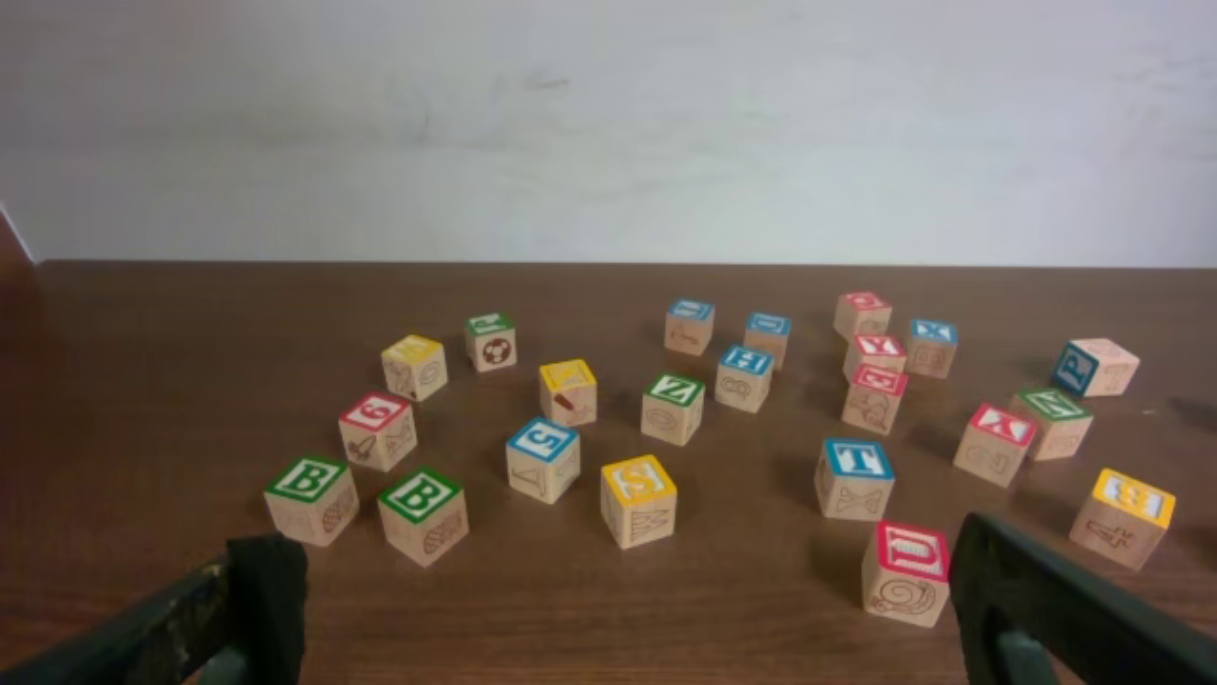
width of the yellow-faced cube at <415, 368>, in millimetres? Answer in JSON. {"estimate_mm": 40}
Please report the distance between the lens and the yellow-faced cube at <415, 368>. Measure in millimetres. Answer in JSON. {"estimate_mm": 410}
